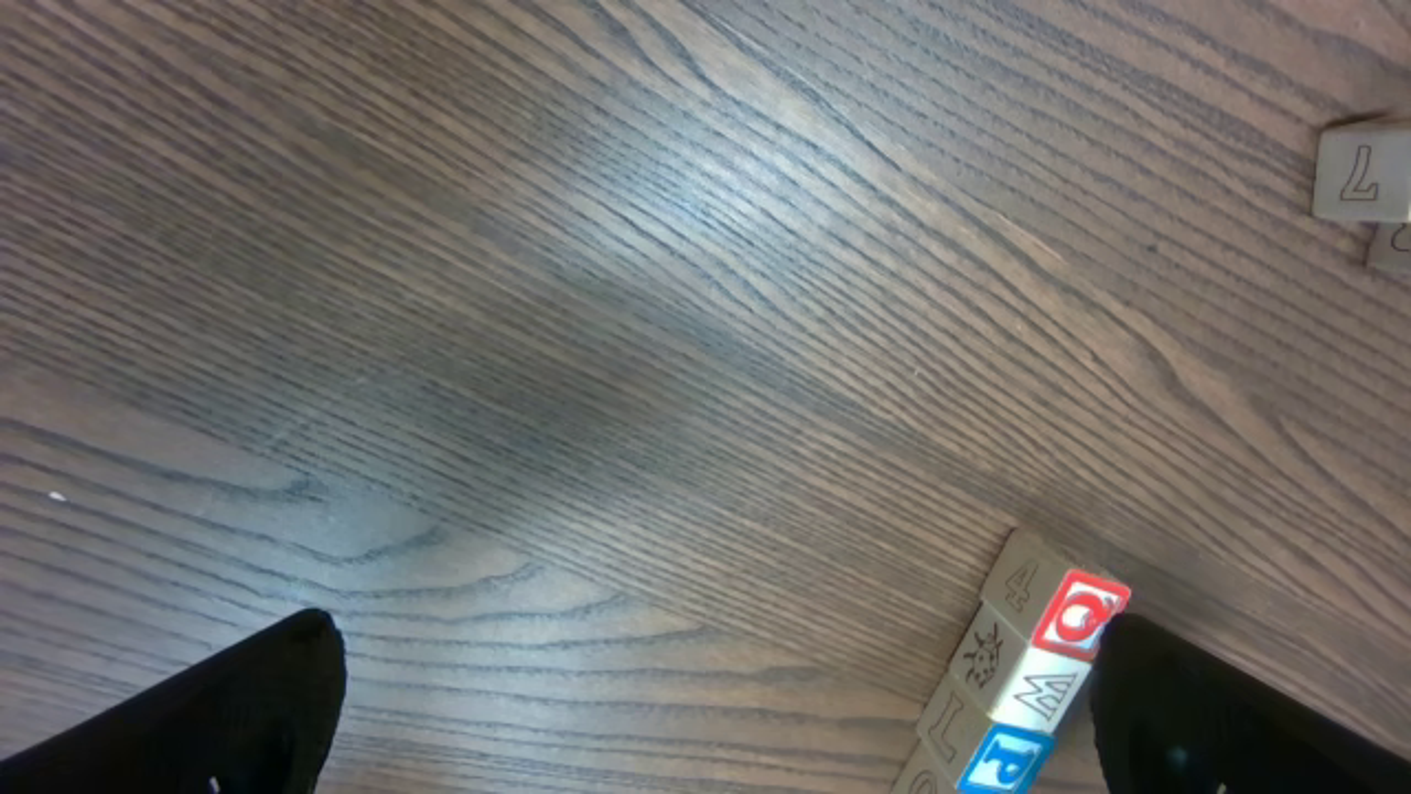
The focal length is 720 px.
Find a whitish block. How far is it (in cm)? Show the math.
Position in the image: (1363, 151)
Edges: (1361, 124), (1361, 219)
Apparent size = 219 - 124 = 95 px
Physical size ≈ 3.0 cm
Distance from the camera = focal length × physical size / apparent size = 720 × 3.0 / 95 = 22.7 cm
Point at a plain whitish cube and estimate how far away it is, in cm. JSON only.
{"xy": [1021, 680], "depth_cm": 24.2}
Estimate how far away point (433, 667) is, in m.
0.227
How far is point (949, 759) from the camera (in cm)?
25.8
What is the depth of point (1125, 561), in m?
0.277
